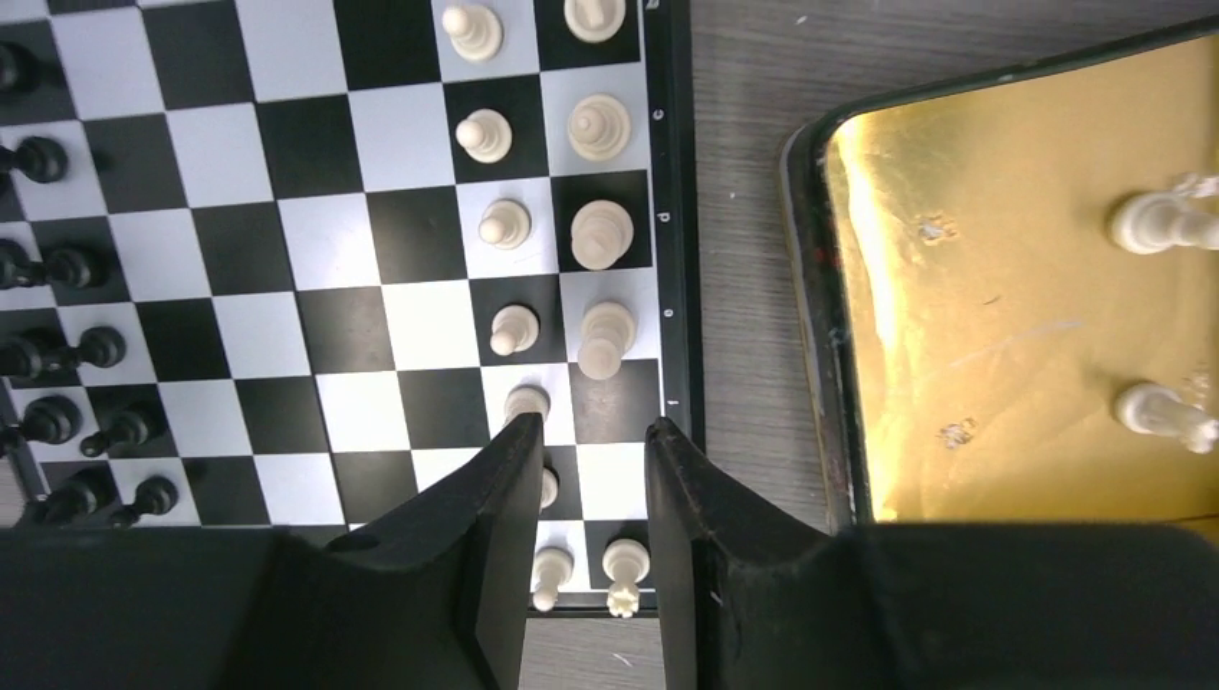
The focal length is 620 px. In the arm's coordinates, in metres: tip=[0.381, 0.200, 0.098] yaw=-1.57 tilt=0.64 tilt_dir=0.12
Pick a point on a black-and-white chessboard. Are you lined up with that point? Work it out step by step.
Black-and-white chessboard: at (276, 194)
Spot straight below the gripper: (608, 364)
Error right in the image ≈ -0.114 m
Error up in the image ≈ 0.055 m
Image right, in the arm's axes = (cos(yaw), sin(yaw)) = (cos(-1.57), sin(-1.57)) = (0.001, -1.000)
Image up, in the arm's axes = (-sin(yaw), cos(yaw)) = (1.000, 0.001)
Move = error right × image right + error up × image up = -0.114 × (0.001, -1.000) + 0.055 × (1.000, 0.001) = (0.055, 0.114) m
New position = tip + move = (0.381, 0.200) + (0.055, 0.114) = (0.436, 0.314) m
Length of the move = √(0.055² + 0.114²) = 0.127 m
Lined up (within 0.02 m)? 0.127 ≥ 0.02, so no
